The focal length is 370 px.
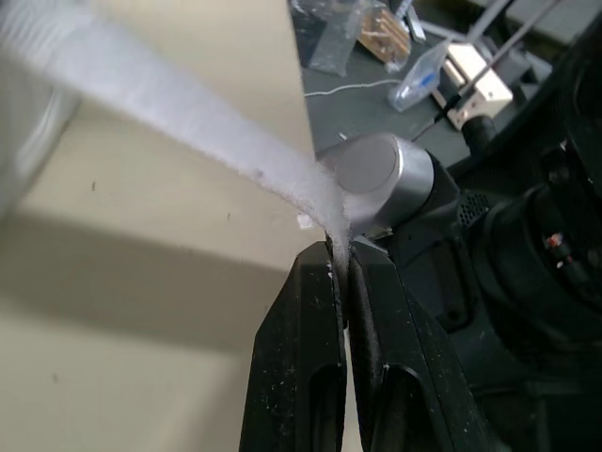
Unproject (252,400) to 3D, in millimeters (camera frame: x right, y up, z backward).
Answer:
(-8, -27, -58)

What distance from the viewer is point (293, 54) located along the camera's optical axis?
0.565 feet

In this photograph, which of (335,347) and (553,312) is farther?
(553,312)

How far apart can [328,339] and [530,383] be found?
191mm

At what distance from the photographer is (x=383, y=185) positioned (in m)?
0.317

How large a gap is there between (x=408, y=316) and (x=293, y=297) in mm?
22

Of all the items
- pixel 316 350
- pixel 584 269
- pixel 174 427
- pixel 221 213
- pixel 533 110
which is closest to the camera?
pixel 316 350

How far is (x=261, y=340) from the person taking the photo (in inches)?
2.59

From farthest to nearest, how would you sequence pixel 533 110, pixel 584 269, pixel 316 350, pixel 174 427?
pixel 533 110 > pixel 584 269 > pixel 174 427 > pixel 316 350

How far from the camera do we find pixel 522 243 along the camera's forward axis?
188 millimetres

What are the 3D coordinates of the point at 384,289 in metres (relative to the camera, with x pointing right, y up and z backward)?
(0.016, -0.013, -0.073)

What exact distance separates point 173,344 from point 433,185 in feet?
0.942

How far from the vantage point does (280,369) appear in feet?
0.199

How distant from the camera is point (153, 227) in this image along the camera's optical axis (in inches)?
4.31

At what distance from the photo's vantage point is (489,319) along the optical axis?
19.8 cm

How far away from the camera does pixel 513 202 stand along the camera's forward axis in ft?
0.696

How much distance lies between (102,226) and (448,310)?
0.605 feet

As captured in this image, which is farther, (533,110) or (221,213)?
(533,110)

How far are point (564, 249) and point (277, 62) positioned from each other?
0.155 m

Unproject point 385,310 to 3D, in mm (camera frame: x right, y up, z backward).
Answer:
(15, -16, -69)

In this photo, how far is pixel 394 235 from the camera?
0.305 meters

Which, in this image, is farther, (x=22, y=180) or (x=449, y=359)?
(x=22, y=180)

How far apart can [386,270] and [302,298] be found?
20mm
